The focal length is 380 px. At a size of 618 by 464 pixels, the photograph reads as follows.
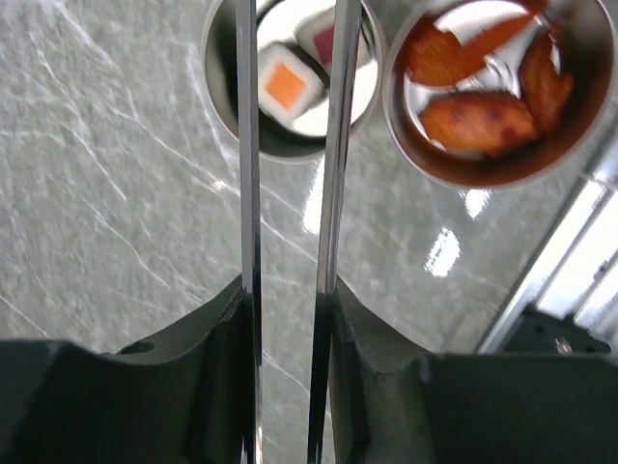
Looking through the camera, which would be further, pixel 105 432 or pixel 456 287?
pixel 456 287

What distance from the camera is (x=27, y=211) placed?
0.431 metres

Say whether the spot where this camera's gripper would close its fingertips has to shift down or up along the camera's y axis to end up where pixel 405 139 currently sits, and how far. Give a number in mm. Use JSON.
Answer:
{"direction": "up", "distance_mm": 78}

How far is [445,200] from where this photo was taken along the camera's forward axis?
11.58 inches

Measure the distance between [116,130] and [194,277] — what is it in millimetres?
162

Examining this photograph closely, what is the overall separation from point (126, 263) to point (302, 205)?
222 millimetres

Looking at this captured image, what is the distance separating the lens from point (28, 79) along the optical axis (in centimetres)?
36.3

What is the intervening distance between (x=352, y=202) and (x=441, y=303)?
4.62 inches

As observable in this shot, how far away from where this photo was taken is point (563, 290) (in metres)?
0.294

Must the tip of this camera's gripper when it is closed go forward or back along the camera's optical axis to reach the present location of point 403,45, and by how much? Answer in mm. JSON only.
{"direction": "forward", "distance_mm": 64}

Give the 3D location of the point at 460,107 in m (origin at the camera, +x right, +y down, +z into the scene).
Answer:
(0.099, -0.082, 0.244)

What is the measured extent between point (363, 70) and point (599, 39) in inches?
5.41

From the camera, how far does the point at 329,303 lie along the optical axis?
0.115 m

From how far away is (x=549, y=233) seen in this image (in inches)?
11.08

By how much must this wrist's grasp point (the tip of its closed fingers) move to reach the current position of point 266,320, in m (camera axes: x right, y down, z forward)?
(-0.037, 0.071, 0.241)

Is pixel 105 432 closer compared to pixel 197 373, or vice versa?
pixel 105 432

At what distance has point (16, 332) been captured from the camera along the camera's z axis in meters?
0.527

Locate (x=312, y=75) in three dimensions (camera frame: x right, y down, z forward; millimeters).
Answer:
(3, -99, 236)

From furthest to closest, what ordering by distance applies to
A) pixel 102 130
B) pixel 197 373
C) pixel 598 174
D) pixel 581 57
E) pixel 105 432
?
pixel 102 130 > pixel 598 174 > pixel 581 57 > pixel 197 373 > pixel 105 432

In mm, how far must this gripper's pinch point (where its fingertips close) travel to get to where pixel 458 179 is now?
140

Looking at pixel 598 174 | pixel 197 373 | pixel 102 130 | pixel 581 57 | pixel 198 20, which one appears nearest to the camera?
pixel 197 373

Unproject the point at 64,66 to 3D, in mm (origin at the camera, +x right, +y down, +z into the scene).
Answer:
(-225, -156, 346)

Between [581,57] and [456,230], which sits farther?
[456,230]

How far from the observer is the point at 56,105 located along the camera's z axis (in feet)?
1.197

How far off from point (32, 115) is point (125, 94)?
0.120 metres

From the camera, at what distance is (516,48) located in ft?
0.794

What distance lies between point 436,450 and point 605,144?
29.6 centimetres
